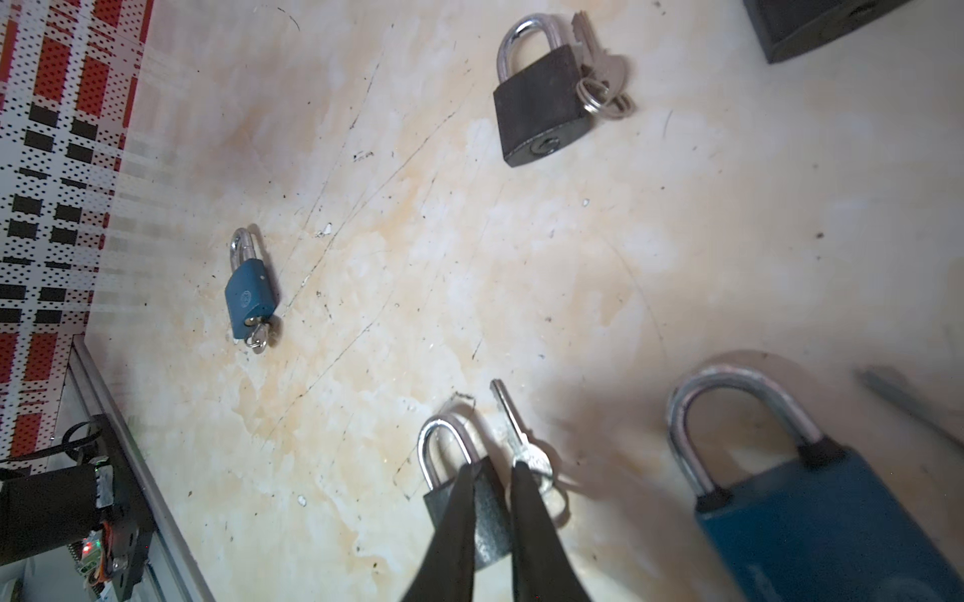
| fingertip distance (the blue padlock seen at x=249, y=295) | 19.4 cm |
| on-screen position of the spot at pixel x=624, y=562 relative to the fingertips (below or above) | below |
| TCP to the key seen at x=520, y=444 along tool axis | 2.5 cm |
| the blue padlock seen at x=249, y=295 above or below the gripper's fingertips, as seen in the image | above |
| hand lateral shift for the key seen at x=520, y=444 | right by 1.3 cm |
